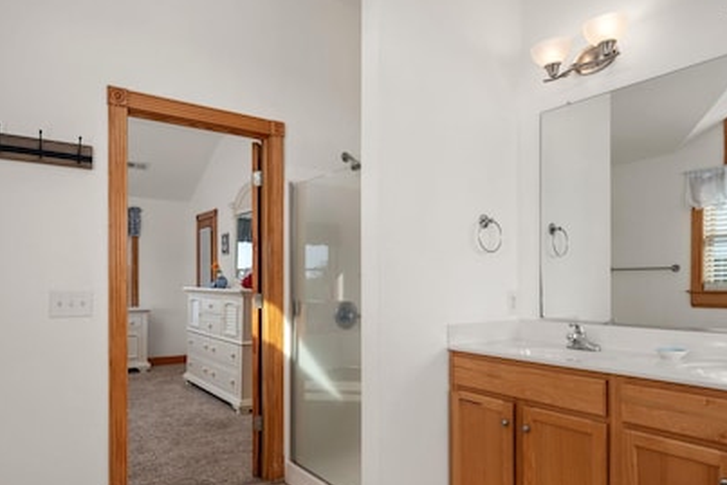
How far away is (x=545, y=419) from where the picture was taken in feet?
6.31

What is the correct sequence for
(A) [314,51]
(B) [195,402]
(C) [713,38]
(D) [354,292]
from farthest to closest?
(B) [195,402]
(A) [314,51]
(D) [354,292]
(C) [713,38]

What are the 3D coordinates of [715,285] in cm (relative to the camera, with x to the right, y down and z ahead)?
(139, 17, 201)

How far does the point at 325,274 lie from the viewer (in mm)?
2804

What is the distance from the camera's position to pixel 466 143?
2.48 m

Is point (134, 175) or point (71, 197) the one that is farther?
point (134, 175)

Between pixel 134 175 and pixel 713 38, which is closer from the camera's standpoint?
pixel 713 38

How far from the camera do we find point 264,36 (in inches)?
117

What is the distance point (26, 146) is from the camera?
221cm

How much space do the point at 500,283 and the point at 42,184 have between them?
7.22 ft

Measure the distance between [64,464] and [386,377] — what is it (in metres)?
1.53

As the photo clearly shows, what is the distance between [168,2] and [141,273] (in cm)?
485

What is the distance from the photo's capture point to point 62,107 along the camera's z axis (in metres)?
2.33

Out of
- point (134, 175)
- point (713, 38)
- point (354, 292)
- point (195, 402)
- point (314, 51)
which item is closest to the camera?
point (713, 38)

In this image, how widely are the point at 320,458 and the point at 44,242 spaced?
5.74ft

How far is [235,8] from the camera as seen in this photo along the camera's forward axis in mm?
2879

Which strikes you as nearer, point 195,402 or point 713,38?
point 713,38

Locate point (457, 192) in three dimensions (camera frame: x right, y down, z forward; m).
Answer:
(0.44, -0.23, 2.42)

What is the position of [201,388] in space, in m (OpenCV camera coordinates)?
(-1.70, 1.53, 5.17)

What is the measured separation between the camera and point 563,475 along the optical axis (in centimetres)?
185

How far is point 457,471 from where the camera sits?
2259 millimetres

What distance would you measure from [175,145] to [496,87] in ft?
14.3

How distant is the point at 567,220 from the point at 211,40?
2.08 m
